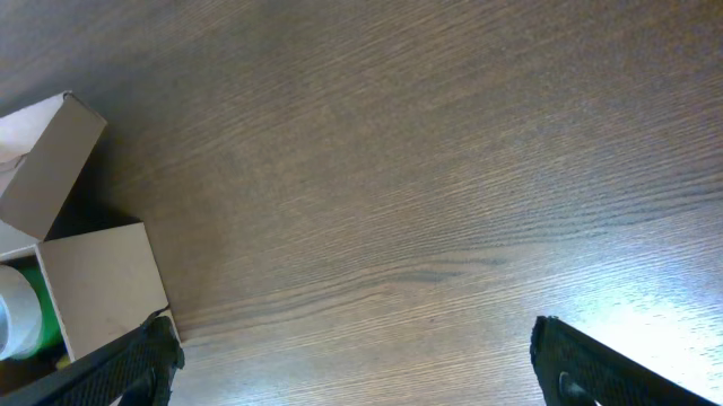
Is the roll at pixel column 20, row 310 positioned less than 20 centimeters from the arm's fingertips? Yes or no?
no
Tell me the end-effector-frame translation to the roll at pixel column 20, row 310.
left 31.2 centimeters / down 15.9 centimeters / forward 18.8 centimeters
